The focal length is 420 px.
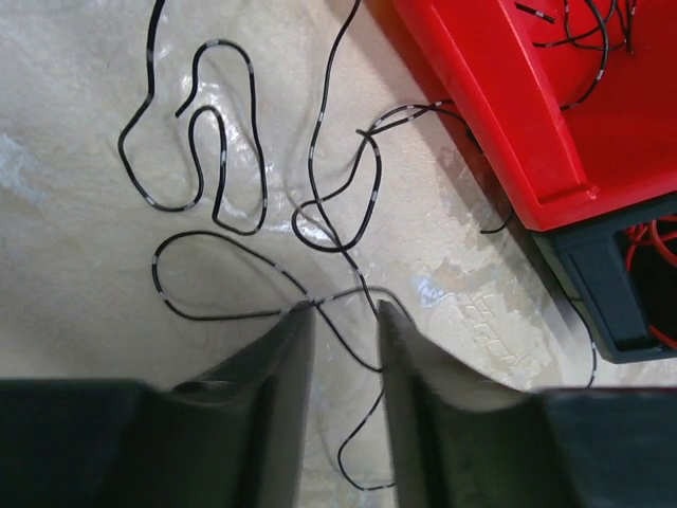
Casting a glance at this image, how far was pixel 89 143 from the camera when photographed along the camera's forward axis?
0.119m

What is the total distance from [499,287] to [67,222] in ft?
0.636

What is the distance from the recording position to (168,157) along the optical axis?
0.426ft

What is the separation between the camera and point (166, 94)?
0.125 metres

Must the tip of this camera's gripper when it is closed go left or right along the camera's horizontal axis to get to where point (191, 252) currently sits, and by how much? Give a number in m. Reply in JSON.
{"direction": "left", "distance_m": 0.051}

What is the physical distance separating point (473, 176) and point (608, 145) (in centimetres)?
5.5

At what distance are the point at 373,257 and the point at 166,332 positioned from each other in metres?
0.085

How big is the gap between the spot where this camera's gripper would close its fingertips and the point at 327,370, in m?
0.044

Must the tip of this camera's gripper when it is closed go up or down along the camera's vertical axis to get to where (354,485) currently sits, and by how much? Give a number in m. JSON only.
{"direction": "down", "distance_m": 0.094}

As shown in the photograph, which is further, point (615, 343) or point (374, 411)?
point (615, 343)

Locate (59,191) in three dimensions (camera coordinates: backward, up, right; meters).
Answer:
(-0.118, 0.020, -0.083)

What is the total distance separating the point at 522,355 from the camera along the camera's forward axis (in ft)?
0.809

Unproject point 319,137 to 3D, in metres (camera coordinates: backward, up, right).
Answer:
(-0.152, 0.045, -0.010)

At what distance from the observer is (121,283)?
13.2 cm

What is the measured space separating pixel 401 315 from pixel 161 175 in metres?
0.086

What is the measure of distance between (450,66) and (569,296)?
0.138 m

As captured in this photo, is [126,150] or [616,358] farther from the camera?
[616,358]

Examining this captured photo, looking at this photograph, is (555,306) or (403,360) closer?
(403,360)

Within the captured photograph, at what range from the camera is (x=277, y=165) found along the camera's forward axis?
0.483 ft

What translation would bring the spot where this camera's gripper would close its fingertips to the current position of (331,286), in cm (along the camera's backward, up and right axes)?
(-2.1, 0.7, -0.5)

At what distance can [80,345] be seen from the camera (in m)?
0.131

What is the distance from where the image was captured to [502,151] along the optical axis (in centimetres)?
15.4

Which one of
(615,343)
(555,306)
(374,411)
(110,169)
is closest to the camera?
(110,169)

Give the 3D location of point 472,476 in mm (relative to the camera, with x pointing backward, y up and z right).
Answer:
(-46, -24, 14)

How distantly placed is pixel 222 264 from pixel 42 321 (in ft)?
0.183

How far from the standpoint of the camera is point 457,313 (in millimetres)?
211

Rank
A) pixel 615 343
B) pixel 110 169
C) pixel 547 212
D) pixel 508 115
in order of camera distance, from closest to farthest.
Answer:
pixel 110 169
pixel 508 115
pixel 547 212
pixel 615 343
